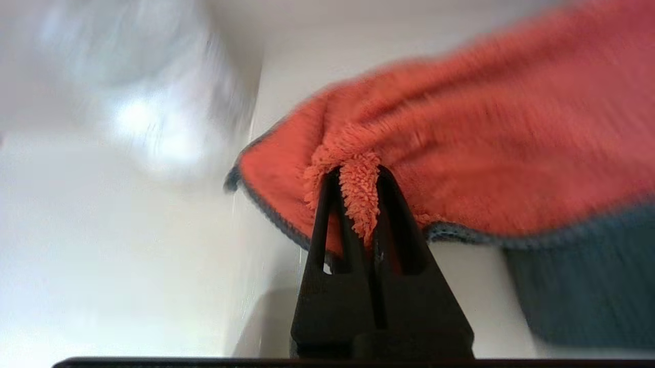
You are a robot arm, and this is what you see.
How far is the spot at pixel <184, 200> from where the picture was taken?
9 inches
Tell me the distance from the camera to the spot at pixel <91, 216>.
9 inches
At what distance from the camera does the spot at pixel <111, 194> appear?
9 inches
